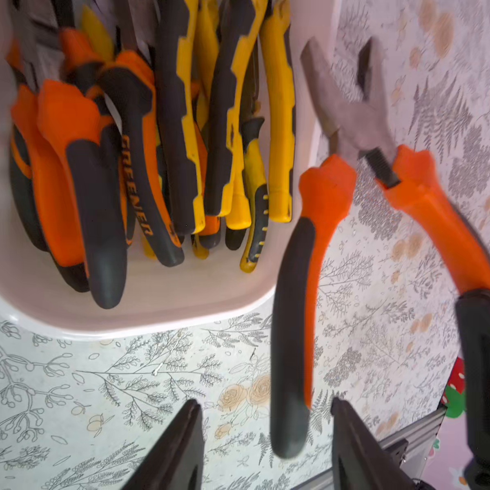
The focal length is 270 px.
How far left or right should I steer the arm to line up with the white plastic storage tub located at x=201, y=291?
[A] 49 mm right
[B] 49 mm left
[B] 49 mm left

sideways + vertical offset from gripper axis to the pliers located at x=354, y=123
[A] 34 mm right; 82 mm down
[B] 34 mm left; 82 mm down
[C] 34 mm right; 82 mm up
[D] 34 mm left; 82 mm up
[C] 34 mm right; 82 mm up

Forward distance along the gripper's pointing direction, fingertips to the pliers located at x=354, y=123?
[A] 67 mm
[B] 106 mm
[A] 67 mm

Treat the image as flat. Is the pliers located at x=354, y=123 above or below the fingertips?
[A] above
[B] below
[A] above

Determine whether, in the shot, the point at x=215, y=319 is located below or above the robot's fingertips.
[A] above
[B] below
[A] above

